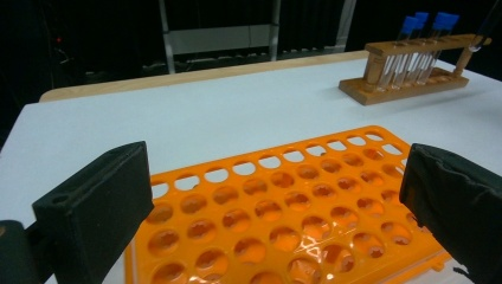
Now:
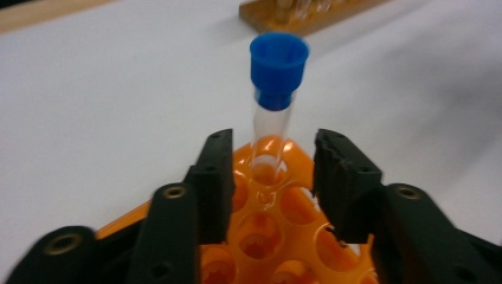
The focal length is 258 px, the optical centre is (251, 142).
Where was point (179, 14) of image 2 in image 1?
[299, 82]
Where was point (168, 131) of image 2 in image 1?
[301, 134]
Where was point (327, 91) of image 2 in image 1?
[399, 130]
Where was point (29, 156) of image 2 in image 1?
[227, 132]
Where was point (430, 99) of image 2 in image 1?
[475, 145]
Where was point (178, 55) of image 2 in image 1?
[301, 101]
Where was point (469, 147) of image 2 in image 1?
out of view
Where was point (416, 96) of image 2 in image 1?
[464, 141]
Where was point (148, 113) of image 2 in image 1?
[288, 124]
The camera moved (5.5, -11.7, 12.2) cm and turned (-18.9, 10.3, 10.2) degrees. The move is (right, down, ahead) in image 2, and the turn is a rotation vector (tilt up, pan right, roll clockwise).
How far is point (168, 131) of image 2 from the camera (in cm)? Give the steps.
Match in image 1: (301, 134)
Lens distortion: small
With the camera's turn undone = (301, 134) rotated by (18.9, -10.3, -10.2) degrees = (245, 41)
Parallax in y = 41 - 131 = -90 px
Pixels from centre = 41 - 142 = -101 px
Depth = (focal length · move down - pixels from centre · move ahead) / parallax = (258 · (-11.7) - (-101) · 12.2) / (-90) = (-3018.6 - (-1232.2)) / (-90) = -1786.4 / (-90) = 19.8 cm
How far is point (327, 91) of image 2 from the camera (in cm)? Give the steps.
Match in image 1: (399, 130)
Lens distortion: small
With the camera's turn undone = (399, 130) rotated by (18.9, -10.3, -10.2) degrees = (340, 22)
Parallax in y = 22 - 91 = -69 px
Pixels from centre = 22 - 142 = -120 px
Depth = (focal length · move down - pixels from centre · move ahead) / parallax = (258 · (-11.7) - (-120) · 12.2) / (-69) = (-3018.6 - (-1464)) / (-69) = -1554.6 / (-69) = 22.5 cm
